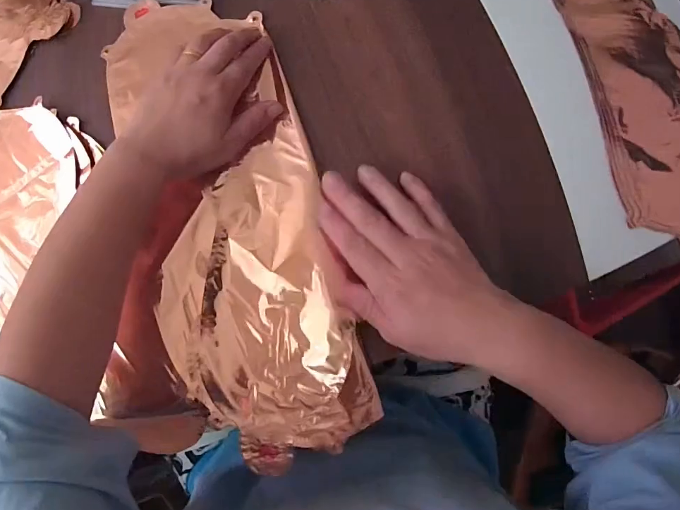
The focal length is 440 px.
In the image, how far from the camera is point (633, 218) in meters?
0.342

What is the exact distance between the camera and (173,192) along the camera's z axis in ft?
1.093

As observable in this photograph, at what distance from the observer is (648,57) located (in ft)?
1.156

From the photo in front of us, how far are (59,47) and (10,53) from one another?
0.067m

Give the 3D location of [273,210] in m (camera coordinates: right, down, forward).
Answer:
(-0.051, -0.034, 0.329)

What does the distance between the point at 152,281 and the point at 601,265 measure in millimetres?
387

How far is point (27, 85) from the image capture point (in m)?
0.331

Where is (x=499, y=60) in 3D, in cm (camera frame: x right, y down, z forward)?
(15.1, -17.5, 35.1)

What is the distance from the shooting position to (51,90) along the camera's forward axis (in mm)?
331

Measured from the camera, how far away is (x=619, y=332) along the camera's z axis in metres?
0.873

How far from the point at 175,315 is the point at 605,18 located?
1.686ft

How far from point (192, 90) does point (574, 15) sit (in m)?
0.382

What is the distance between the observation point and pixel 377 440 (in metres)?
0.385

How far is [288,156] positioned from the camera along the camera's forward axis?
0.332 metres

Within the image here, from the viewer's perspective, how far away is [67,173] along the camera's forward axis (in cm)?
32.1

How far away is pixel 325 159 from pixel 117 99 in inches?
7.75

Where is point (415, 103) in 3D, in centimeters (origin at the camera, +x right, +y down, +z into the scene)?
(6.4, -12.4, 34.1)
